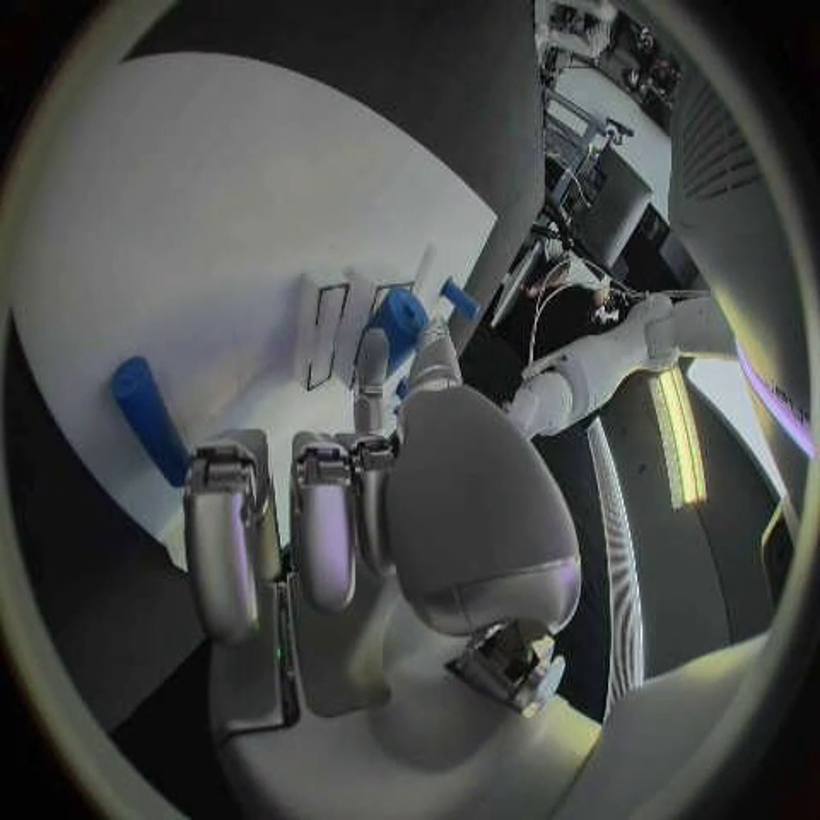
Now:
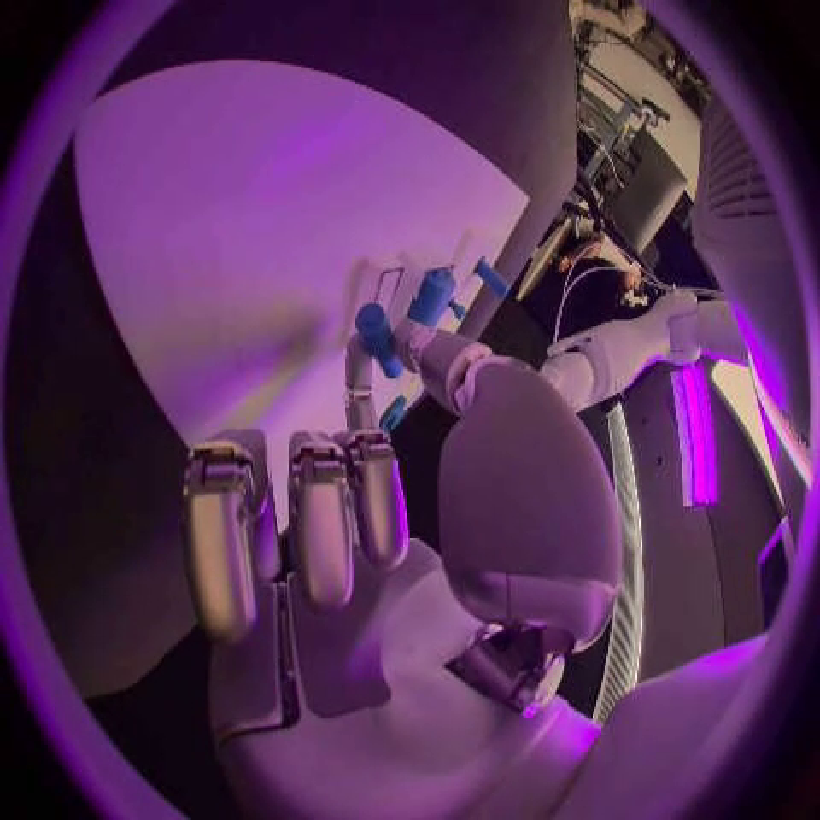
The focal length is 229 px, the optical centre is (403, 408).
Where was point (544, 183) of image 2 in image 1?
[512, 201]
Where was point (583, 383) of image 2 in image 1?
[561, 402]
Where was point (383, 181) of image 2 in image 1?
[320, 181]
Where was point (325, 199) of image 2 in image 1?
[245, 200]
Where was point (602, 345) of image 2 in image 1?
[578, 362]
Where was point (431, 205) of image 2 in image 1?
[384, 213]
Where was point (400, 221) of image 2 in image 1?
[346, 230]
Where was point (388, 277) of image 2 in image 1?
[330, 295]
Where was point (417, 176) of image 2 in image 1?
[364, 177]
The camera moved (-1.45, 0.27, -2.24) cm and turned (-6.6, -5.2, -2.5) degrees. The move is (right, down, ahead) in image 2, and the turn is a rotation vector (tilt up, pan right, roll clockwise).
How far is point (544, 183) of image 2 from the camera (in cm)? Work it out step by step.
In image 1: (512, 201)
Lens distortion: too large to triangulate
Depth by eye: about 24.4 cm
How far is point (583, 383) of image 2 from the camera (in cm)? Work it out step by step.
In image 1: (561, 402)
Lens distortion: too large to triangulate
Depth by eye: about 31.0 cm
